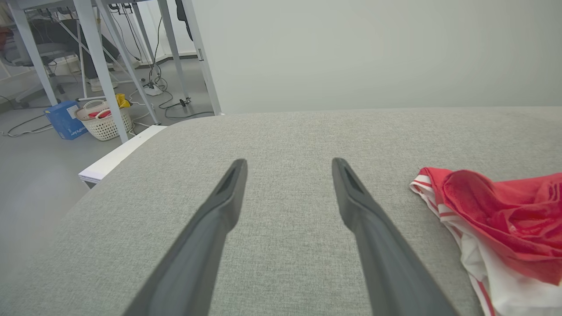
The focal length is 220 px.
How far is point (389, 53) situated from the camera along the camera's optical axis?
0.543 meters

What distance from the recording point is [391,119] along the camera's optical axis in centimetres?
37.4

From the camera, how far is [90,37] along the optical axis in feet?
2.602

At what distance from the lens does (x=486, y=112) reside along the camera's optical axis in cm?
37.4

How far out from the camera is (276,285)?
175 millimetres

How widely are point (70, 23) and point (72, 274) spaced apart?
2.498 metres

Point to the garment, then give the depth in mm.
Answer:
(505, 219), 148 mm

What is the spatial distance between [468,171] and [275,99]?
566 millimetres

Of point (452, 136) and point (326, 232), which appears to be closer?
point (326, 232)

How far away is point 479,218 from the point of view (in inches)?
6.55

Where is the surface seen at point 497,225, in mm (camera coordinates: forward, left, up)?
(152, -163, -56)

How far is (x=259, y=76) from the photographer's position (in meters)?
0.649

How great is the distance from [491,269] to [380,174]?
0.420 feet

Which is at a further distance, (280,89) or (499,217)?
(280,89)

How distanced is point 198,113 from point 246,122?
1.100 meters

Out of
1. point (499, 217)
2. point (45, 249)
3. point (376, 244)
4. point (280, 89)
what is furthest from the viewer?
point (280, 89)

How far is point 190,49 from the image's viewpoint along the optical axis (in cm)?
249.7

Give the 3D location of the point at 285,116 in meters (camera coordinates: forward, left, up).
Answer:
(0.429, -0.011, 0.069)
